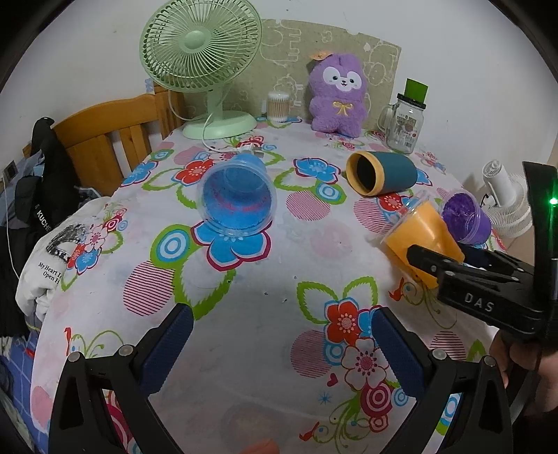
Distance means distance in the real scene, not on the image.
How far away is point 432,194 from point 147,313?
44.4 centimetres

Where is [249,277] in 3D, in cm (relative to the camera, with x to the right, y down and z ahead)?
(-2.8, 3.0, 18.5)

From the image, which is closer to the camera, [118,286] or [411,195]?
[118,286]

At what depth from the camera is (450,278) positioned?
3.98 inches

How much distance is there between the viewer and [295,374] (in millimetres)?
133

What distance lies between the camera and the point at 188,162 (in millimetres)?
316

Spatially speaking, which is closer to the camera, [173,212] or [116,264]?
[116,264]

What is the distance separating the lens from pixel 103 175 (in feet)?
1.837

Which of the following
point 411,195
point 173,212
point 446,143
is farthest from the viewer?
point 446,143

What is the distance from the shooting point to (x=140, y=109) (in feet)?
1.351

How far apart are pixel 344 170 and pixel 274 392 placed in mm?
314

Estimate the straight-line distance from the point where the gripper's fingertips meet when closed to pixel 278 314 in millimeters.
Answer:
40

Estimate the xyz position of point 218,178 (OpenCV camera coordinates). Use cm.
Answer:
(-6.3, -6.5, 20.5)

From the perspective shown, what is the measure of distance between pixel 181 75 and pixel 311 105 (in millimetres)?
291

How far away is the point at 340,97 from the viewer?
37.5cm

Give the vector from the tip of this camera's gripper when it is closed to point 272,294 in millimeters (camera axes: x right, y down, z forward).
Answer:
(-6, 8, 45)

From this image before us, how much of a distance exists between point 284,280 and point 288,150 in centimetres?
26.0

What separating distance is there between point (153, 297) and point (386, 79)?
0.665 m

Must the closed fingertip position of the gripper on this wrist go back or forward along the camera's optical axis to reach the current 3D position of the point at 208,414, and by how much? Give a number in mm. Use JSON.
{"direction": "back", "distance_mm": 24}

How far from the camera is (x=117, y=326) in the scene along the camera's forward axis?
0.138 metres

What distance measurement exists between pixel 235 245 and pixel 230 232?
17 millimetres

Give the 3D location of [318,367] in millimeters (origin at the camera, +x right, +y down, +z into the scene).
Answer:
(27, 91, 137)

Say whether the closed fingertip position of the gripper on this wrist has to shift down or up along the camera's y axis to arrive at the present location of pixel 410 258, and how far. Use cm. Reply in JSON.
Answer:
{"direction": "up", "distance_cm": 2.1}

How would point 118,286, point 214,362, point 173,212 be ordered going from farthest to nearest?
1. point 173,212
2. point 118,286
3. point 214,362

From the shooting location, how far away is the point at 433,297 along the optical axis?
0.176m

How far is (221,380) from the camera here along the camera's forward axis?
0.126 metres

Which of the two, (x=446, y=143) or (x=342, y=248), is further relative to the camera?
(x=446, y=143)
